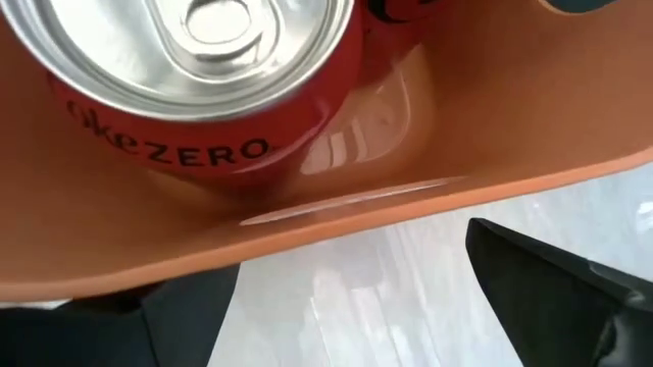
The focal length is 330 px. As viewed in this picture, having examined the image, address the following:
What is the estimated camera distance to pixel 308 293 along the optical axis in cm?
17.4

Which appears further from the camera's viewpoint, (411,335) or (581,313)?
(411,335)

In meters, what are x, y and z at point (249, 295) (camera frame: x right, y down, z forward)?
(-0.040, 0.056, 0.169)

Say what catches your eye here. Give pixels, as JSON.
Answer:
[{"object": "Coke Zero can", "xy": [204, 92]}]

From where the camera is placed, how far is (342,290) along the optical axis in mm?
176

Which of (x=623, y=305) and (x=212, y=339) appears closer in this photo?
(x=623, y=305)

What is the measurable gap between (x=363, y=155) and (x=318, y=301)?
80 mm

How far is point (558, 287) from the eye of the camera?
2.87 inches

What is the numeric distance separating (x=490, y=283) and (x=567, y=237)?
0.468 feet

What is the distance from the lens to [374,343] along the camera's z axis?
17.5 cm

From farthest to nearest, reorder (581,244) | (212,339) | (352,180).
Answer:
(581,244) → (352,180) → (212,339)

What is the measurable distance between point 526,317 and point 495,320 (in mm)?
122

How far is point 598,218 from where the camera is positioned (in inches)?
8.05

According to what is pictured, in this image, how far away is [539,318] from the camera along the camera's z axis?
78 mm

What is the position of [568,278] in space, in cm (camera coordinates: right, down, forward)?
(5.2, 2.0, 7.1)

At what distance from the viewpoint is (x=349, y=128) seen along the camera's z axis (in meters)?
0.177

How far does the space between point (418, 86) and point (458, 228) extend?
0.084 meters

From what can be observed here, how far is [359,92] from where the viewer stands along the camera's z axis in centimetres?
17.6
